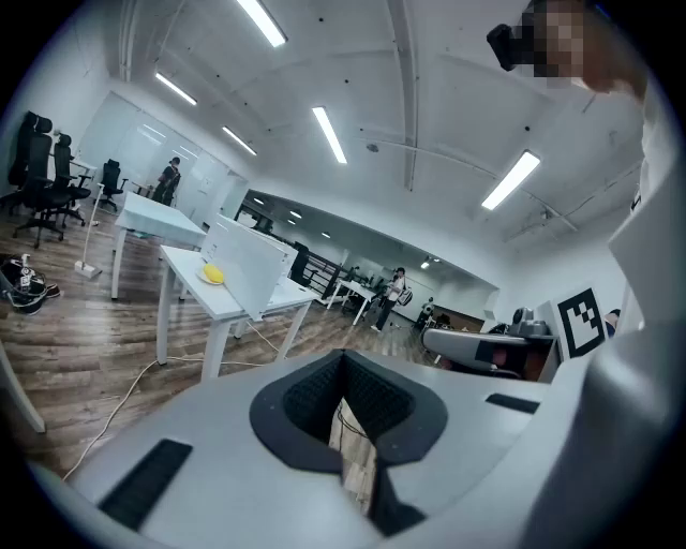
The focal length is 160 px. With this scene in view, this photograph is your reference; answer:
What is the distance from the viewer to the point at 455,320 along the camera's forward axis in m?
4.124

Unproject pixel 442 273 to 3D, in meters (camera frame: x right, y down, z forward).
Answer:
(3.555, 0.083, 5.240)

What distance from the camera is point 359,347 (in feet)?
8.053

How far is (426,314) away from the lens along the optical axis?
540.4 cm

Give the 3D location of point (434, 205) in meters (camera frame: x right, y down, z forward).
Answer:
(2.121, -1.526, 3.280)

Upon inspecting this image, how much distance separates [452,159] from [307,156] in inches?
158.22

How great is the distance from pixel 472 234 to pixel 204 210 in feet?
24.347

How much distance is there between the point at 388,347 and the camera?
2.956 m

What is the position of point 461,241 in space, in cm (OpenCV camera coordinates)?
(266.0, -66.8, 311.6)

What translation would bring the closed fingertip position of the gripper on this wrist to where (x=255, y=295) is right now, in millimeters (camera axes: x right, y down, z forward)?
(-286, 23, 372)

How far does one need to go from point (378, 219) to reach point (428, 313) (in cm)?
393.6

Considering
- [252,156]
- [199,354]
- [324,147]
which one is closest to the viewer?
[199,354]

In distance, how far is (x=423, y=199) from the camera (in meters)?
3.351

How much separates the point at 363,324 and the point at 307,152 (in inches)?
196.86

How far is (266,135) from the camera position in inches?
150.02

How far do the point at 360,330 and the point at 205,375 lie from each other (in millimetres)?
3021

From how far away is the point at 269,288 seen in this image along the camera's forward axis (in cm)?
47.0

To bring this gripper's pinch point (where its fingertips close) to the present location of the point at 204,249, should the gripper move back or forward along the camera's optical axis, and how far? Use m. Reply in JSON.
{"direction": "forward", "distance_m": 0.596}

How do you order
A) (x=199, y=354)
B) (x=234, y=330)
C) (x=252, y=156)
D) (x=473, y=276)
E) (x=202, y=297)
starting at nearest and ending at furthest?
1. (x=202, y=297)
2. (x=199, y=354)
3. (x=234, y=330)
4. (x=473, y=276)
5. (x=252, y=156)

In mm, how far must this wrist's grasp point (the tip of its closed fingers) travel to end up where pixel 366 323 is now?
3998

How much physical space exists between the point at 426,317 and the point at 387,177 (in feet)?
15.817

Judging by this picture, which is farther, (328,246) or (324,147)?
(328,246)

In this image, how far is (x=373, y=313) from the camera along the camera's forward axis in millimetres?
5156

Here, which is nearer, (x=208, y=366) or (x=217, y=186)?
(x=208, y=366)

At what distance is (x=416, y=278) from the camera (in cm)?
547.9

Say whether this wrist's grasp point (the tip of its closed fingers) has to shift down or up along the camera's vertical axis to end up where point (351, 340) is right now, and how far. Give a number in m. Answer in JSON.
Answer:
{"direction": "down", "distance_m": 1.107}

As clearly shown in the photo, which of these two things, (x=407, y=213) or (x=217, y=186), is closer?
(x=407, y=213)
